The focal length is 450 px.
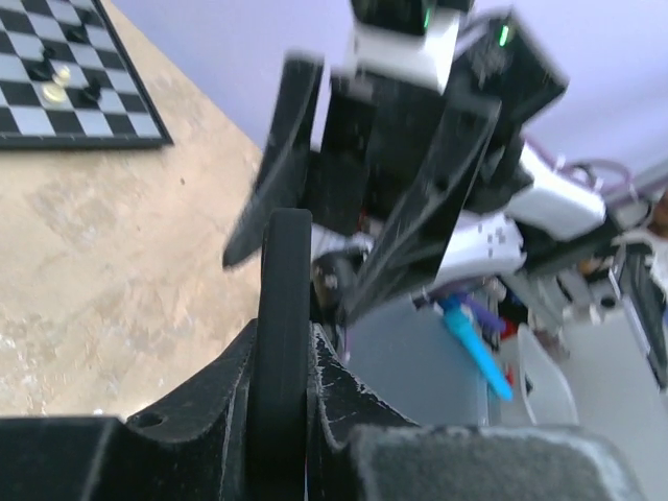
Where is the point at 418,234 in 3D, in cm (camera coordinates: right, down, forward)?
(4.3, -0.8, 23.3)

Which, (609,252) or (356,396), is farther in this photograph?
(609,252)

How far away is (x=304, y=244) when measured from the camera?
0.118 m

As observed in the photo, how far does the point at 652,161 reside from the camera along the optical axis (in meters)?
0.698

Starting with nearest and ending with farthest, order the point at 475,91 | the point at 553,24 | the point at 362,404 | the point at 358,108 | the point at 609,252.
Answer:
the point at 362,404 < the point at 358,108 < the point at 475,91 < the point at 553,24 < the point at 609,252

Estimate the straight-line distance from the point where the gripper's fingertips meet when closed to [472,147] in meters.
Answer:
0.128

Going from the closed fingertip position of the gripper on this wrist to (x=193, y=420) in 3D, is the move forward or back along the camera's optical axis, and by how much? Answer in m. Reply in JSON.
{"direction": "back", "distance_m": 0.077}

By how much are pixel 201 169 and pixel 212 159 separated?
3.5 cm

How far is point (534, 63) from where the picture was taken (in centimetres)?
26.7

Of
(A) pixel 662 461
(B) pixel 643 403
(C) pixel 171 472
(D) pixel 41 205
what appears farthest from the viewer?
(B) pixel 643 403

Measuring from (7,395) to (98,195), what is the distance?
240 mm

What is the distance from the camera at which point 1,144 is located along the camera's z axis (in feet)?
1.409

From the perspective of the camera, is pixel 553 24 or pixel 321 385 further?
pixel 553 24

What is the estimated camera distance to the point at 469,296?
1.055 m

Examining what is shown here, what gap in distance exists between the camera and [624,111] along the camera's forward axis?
26.24 inches

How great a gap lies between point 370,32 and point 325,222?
11.0 cm

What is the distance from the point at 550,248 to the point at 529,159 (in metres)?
0.184

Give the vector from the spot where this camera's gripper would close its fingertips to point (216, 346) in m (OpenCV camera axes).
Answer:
(-0.126, 0.090, 0.386)

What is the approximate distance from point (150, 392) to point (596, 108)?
707 millimetres

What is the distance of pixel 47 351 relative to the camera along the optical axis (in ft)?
1.287

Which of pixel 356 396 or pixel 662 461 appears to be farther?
pixel 662 461

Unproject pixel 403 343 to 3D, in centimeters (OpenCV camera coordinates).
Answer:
(12.4, 16.9, 81.8)

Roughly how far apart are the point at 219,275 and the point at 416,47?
0.429 metres

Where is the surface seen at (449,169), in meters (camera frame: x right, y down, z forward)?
(0.055, -0.039, 0.217)

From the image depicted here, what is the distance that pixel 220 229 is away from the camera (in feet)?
2.069

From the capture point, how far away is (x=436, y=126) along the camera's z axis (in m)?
0.235

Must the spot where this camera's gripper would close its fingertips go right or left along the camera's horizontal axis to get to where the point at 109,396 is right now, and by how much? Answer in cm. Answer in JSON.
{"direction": "left", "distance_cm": 20.0}
